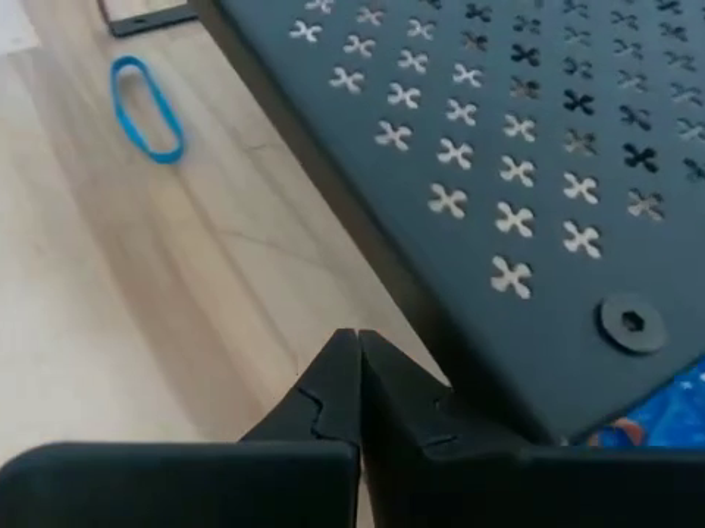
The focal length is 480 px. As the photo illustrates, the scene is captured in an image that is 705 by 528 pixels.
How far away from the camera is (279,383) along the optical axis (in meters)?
0.196

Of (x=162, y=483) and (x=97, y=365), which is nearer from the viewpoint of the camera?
(x=162, y=483)

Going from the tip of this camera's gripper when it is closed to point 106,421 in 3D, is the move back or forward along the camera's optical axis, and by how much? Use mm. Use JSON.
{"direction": "forward", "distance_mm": 69}

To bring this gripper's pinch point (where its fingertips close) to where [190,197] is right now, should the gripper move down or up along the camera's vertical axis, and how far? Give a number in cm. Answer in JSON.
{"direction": "up", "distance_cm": 5.3}

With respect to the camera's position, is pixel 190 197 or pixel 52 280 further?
pixel 190 197

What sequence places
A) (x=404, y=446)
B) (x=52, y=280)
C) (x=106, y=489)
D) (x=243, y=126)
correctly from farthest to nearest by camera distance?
(x=243, y=126), (x=52, y=280), (x=404, y=446), (x=106, y=489)

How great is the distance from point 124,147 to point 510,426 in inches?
9.65

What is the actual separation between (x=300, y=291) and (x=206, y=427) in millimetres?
72

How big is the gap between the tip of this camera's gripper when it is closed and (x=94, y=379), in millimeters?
134

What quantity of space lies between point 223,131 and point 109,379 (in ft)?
0.477

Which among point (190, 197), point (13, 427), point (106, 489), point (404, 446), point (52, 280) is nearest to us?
point (106, 489)

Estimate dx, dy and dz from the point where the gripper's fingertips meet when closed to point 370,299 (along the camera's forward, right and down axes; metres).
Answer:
(0.113, 0.006, -0.002)

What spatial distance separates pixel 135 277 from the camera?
210mm

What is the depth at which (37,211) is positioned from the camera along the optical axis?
219mm

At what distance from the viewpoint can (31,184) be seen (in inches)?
8.90

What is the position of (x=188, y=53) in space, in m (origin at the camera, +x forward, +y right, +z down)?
(0.289, -0.102, -0.131)

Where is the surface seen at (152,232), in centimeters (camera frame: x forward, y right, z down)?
(22.3, -9.7, -1.5)

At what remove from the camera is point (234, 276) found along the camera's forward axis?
0.218 meters

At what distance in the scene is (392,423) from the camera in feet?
0.231

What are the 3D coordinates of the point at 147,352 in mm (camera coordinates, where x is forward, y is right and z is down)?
(194, -86, 37)

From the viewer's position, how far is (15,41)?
274 mm

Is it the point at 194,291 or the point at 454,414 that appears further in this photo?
the point at 194,291

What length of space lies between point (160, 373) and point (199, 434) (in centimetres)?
3.0

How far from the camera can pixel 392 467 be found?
0.071 meters

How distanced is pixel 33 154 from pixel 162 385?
146 millimetres

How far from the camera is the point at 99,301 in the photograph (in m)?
0.202

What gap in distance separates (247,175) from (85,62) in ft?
0.428
